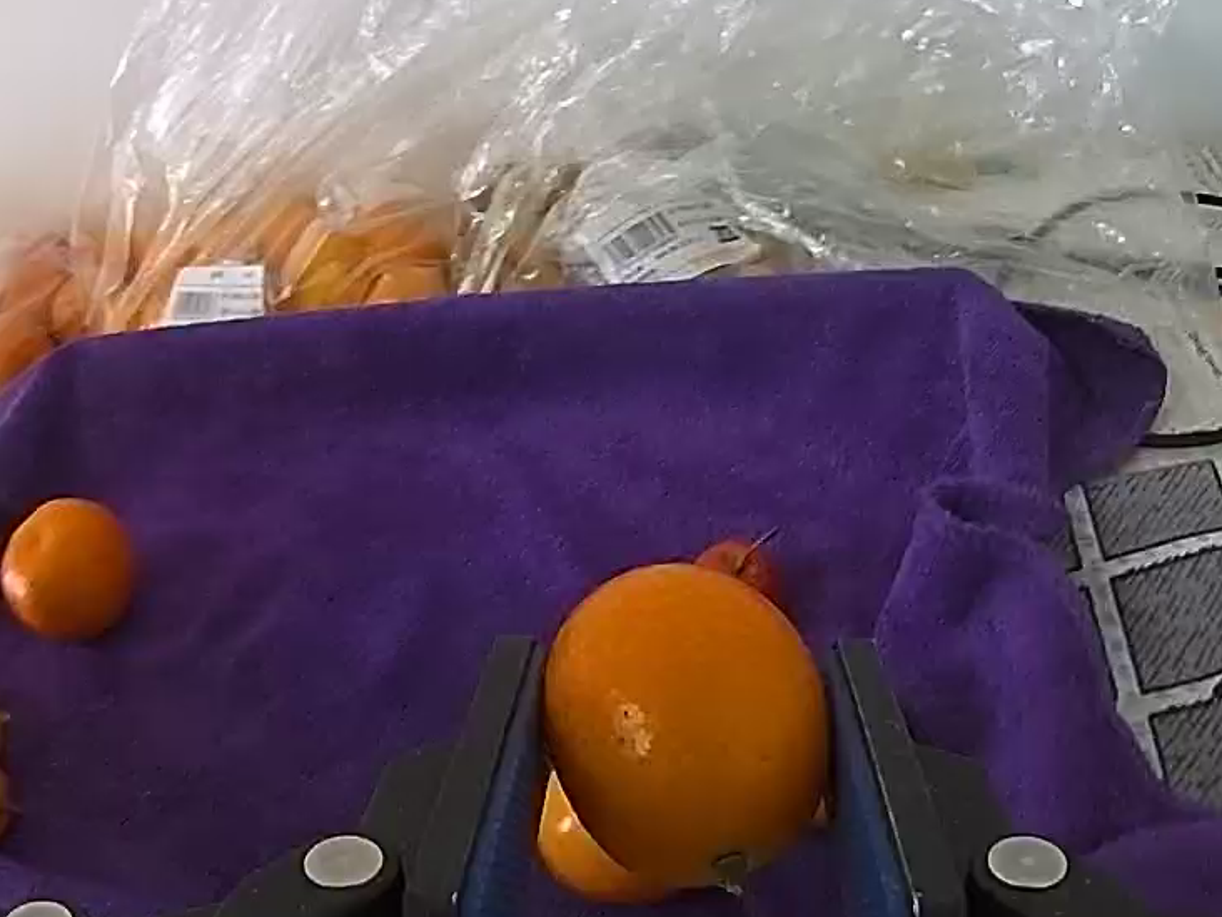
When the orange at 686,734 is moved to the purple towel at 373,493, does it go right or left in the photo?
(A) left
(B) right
(A) left
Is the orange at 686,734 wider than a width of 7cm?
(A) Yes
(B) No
(B) No
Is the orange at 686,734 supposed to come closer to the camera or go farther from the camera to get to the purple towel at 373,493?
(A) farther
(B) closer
(A) farther
